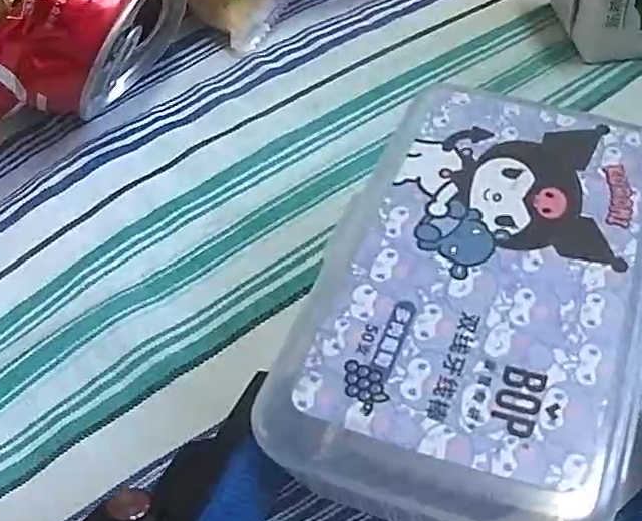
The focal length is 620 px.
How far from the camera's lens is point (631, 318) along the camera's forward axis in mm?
92

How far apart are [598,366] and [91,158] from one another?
16.4cm

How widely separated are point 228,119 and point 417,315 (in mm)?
114

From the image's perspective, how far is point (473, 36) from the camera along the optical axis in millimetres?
196

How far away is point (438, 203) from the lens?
109mm

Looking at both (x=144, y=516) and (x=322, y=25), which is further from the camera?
(x=322, y=25)

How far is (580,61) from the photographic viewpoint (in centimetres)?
18.2

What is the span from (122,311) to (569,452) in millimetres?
115

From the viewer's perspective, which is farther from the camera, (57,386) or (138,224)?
(138,224)

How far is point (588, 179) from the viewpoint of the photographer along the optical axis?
10.6cm

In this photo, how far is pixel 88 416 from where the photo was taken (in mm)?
140

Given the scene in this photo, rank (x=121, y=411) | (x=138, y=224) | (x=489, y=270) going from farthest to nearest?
(x=138, y=224) > (x=121, y=411) > (x=489, y=270)

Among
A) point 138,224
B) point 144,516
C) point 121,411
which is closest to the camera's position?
point 144,516

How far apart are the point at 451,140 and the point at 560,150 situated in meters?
0.021

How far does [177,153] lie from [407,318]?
0.368 ft

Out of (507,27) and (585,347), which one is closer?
(585,347)

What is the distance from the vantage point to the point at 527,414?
0.285 feet

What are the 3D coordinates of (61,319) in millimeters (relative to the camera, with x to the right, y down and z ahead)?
(-71, 17, 158)

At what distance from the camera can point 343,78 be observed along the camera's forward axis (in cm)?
19.2

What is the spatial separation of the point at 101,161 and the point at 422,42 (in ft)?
0.372

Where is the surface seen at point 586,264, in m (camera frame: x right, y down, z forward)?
(0.044, 0.001, 0.098)

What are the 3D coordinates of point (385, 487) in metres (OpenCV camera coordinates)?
(0.008, 0.034, 0.089)

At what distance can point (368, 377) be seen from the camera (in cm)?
9.5
